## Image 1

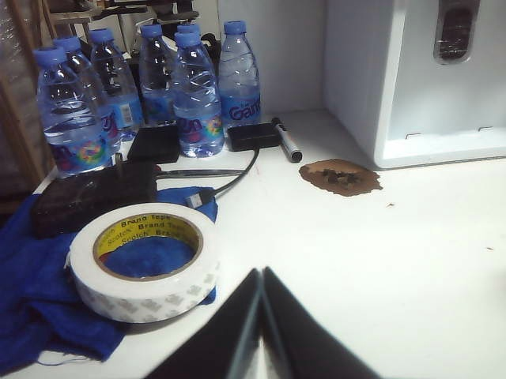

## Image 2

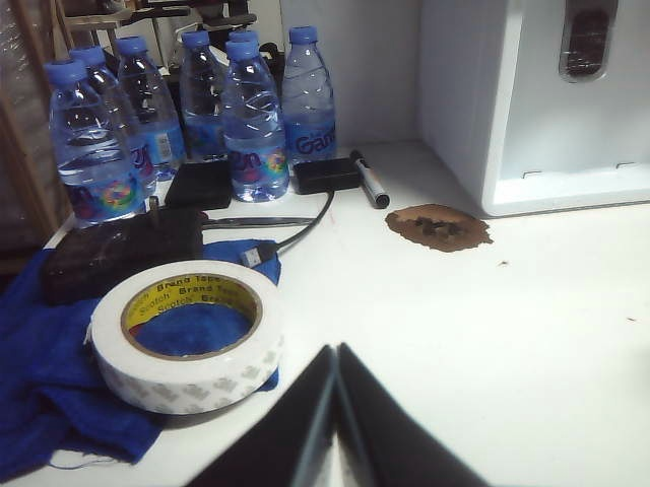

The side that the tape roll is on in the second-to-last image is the left.
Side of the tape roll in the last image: left.
